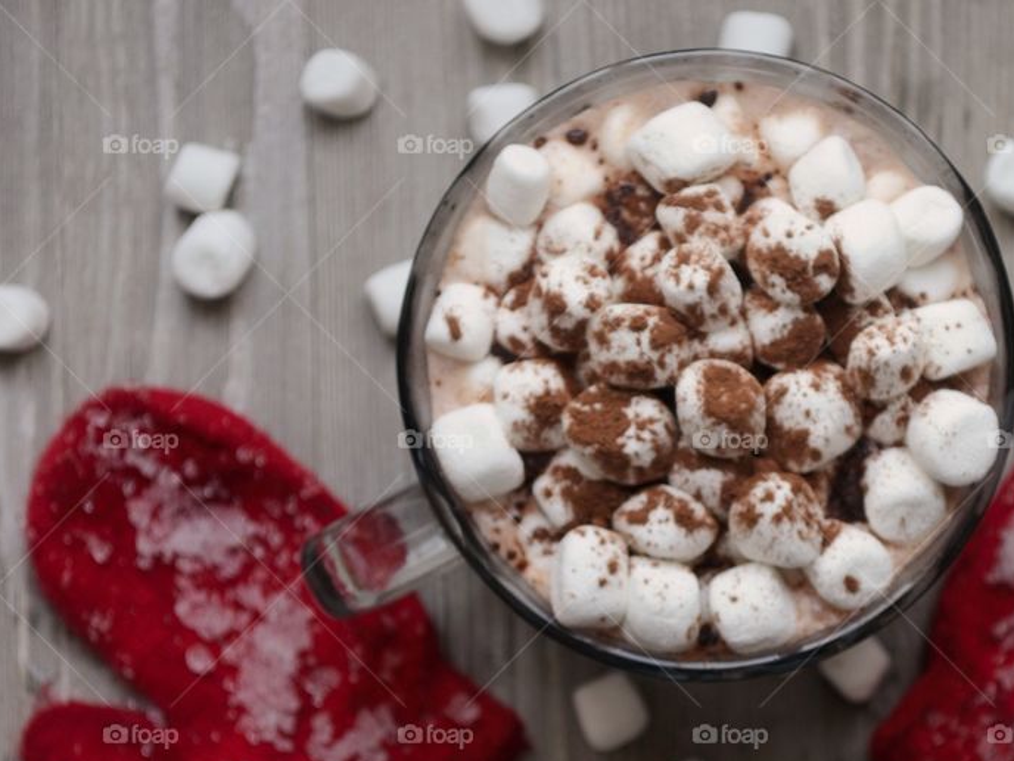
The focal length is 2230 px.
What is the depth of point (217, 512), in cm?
40.7
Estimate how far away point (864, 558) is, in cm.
33.2
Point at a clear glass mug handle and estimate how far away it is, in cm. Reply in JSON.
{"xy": [376, 553], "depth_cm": 36.0}
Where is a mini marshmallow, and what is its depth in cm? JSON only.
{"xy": [622, 434], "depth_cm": 32.7}
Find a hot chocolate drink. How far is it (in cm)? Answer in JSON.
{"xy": [708, 366], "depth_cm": 32.8}
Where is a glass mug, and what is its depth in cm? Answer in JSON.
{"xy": [445, 521], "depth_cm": 35.3}
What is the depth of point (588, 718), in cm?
39.8
